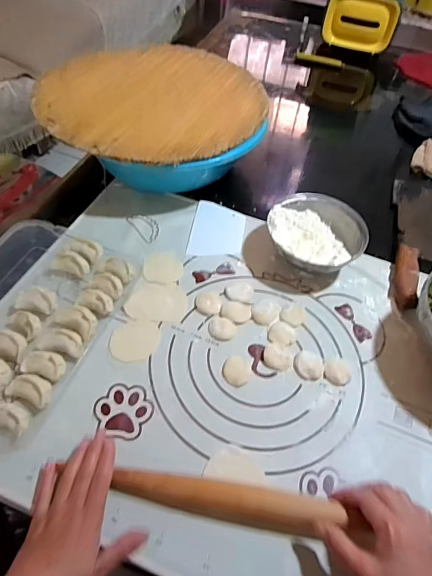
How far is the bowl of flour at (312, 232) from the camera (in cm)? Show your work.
Edge pixels: (268, 231), (368, 231)
Real size ≈ 15.8 cm
Size in pixels = 368 − 268 = 100 px
Focal length ≈ 410 px
Depth = focal length × real size ÷ size in pixels = 410 × 15.8 ÷ 100 = 64.8 cm
